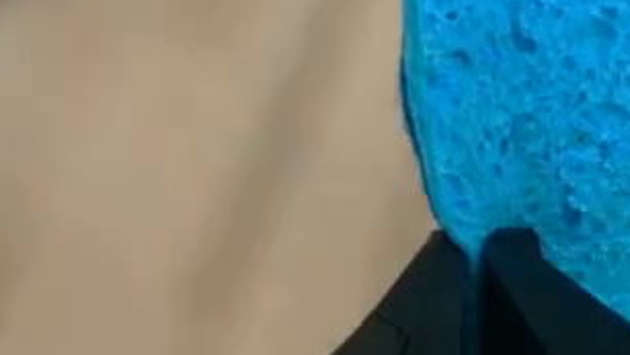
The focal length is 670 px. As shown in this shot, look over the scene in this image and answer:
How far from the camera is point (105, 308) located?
24.1 cm

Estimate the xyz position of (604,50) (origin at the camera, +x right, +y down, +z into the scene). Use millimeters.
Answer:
(44, -19, 94)

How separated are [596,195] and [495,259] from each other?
0.072ft

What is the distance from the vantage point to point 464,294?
0.080 metres

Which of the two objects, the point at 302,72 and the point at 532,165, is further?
the point at 302,72

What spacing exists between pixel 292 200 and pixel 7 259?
4.34 inches

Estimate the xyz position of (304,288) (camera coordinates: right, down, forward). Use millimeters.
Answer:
(-2, 36, 222)

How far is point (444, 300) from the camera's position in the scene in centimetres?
7.7

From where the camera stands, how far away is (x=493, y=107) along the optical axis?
9.7 centimetres

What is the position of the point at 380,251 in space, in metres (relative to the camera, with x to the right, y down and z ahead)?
(0.022, 0.024, 0.218)

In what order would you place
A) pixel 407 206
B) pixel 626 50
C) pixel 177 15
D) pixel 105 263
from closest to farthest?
1. pixel 626 50
2. pixel 407 206
3. pixel 105 263
4. pixel 177 15

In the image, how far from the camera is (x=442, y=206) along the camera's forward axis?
0.325ft

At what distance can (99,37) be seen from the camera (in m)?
0.289

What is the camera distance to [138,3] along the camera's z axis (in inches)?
11.39

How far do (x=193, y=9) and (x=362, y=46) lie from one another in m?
0.077

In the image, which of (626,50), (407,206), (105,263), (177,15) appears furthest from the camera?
(177,15)

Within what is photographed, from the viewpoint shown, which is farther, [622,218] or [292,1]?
[292,1]

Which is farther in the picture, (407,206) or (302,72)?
(302,72)

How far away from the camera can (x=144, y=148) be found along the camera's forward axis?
0.262m

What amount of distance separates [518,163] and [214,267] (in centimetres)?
15.4

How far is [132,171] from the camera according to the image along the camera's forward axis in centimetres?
25.9

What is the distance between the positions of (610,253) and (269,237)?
0.480 feet
